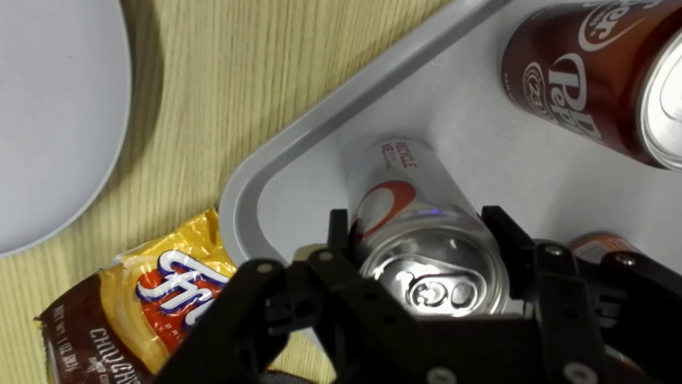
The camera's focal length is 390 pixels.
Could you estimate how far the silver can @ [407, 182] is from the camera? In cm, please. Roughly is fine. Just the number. 16
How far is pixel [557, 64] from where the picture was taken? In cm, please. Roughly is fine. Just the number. 17
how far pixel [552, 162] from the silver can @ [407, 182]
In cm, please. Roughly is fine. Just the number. 13
